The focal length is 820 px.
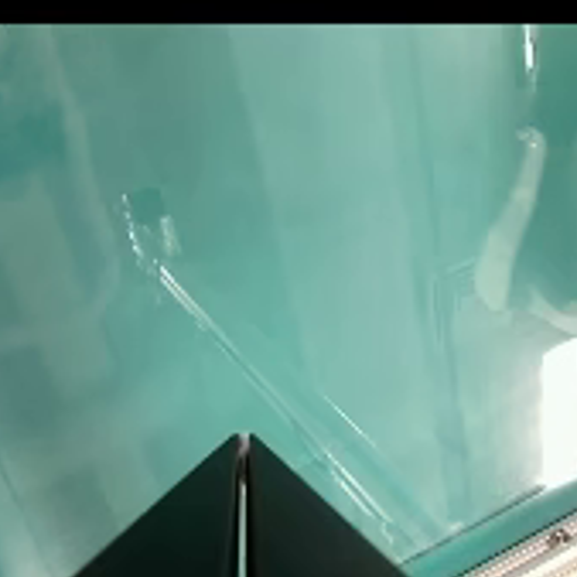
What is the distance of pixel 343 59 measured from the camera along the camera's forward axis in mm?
284

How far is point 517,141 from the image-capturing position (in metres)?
0.332

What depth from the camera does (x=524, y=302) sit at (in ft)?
1.209

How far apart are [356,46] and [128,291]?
11.6 cm

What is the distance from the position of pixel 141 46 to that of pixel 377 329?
14.9 cm

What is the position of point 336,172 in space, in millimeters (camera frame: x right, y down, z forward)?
(17, -42, 301)

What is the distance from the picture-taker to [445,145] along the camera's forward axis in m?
0.315

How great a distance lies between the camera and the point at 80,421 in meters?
0.301

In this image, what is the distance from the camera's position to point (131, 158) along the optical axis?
0.270 meters

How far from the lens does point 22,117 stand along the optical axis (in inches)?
9.81

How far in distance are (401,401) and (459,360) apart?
0.031 m

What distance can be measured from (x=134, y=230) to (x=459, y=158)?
128mm

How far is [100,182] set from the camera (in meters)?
0.268

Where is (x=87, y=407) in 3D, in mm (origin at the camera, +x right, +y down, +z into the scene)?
(-75, 44, 300)

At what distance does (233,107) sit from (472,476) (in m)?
0.225

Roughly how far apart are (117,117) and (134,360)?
0.090 metres

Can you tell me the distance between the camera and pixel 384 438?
366 mm

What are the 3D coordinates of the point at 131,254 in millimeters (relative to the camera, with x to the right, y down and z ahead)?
(-54, -12, 283)
